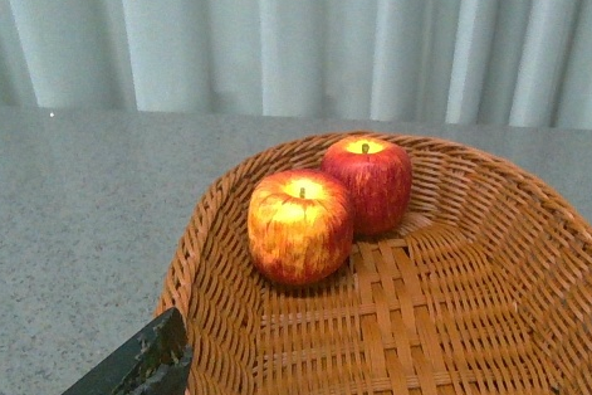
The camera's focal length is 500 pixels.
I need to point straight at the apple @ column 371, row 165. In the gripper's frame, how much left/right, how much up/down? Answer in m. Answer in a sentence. The gripper should go 0.012 m to the right and 0.075 m down.
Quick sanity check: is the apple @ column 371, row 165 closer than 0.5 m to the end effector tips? Yes.
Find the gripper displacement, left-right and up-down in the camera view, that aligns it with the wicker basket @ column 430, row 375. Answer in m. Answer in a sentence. To face the wicker basket head-on, the hand should translate 0.039 m to the right and 0.141 m down.
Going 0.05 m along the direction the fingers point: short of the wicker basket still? Yes.
